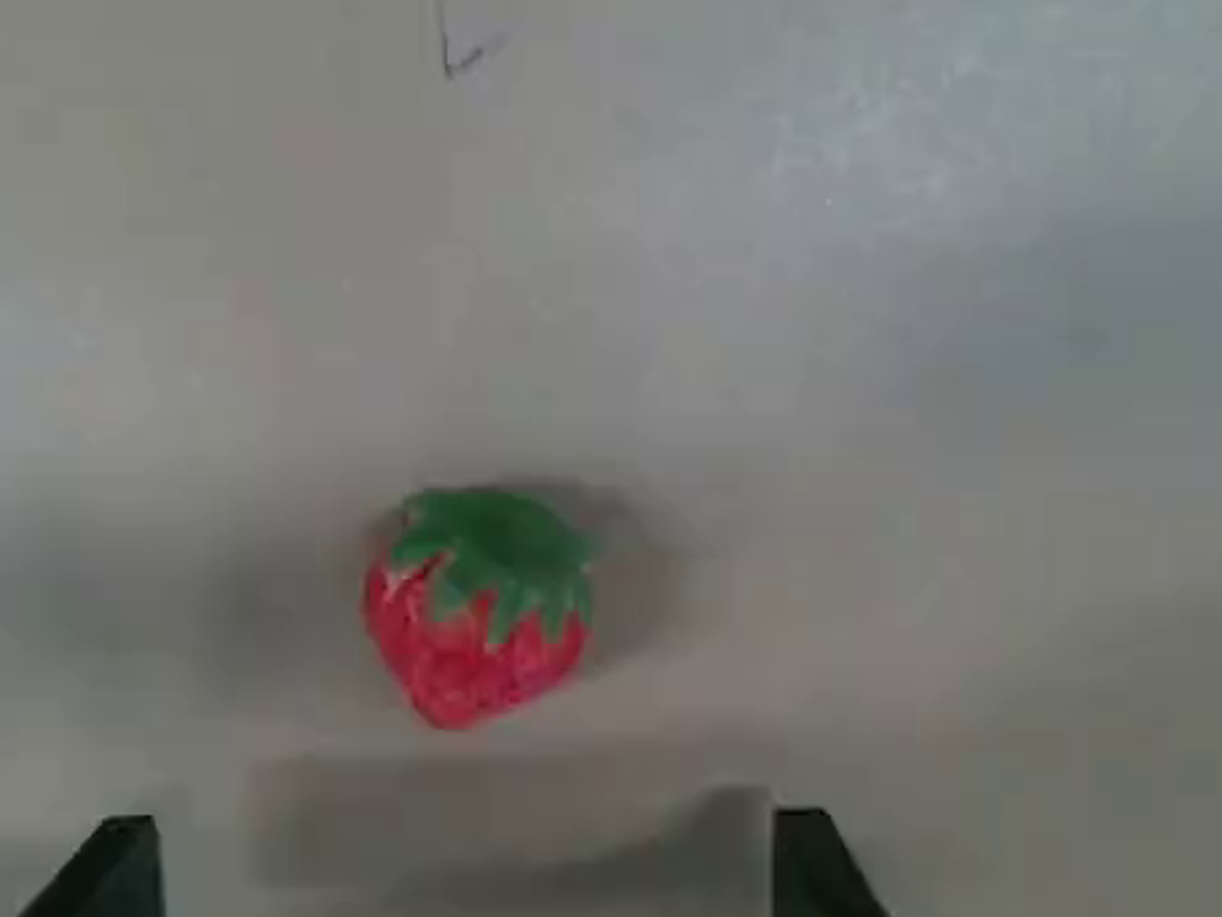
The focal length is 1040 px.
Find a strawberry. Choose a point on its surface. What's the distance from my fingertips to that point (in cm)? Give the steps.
Where the fingertips would meet: pixel (477, 818), depth ~ 15.6 cm
Strawberry: pixel (481, 591), depth ~ 13.4 cm
Forward = object depth - fingertip depth = 13.4 - 15.6 = -2.2 cm
Right of the fingertips ~ 0.2 cm
Down from the fingertips ~ -3.7 cm
Distance = sqrt(forward**2 + right**2 + down**2) = sqrt((-2.2)**2 + 0.2**2 + (-3.7)**2) = 4.3 cm
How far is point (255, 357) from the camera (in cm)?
15.6
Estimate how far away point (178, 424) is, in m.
0.16
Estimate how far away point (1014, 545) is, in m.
0.15
